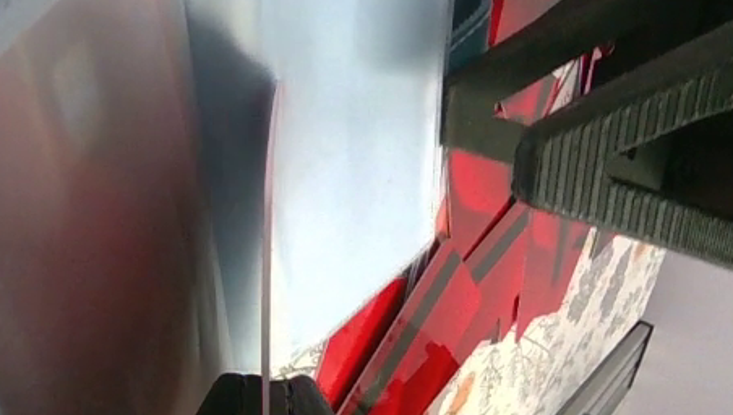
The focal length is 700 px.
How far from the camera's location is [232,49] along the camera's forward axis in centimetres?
10.8

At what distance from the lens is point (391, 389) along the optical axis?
22.5 cm

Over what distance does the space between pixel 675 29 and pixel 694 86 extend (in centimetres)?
5.6

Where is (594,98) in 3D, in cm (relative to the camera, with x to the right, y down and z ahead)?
(4.1, -2.1, 13.7)

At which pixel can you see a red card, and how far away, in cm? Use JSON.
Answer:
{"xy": [51, 193], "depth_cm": 9.0}

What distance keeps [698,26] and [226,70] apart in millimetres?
130

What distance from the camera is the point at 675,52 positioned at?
13.9cm

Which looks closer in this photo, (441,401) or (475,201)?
(475,201)

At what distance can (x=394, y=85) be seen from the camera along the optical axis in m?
0.143

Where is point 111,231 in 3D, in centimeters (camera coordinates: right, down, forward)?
(-3.9, 0.4, 10.3)

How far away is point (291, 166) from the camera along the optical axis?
12.8 cm

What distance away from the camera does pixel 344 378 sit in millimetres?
203

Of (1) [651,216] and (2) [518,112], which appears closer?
(1) [651,216]

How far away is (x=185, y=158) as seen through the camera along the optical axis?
114 mm

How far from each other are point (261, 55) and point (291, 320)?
2.28 inches

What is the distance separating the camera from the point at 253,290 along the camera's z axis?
0.454 ft

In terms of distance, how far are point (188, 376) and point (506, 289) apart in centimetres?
17.5

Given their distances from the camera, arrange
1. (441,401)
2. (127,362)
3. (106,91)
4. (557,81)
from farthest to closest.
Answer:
(441,401)
(557,81)
(127,362)
(106,91)
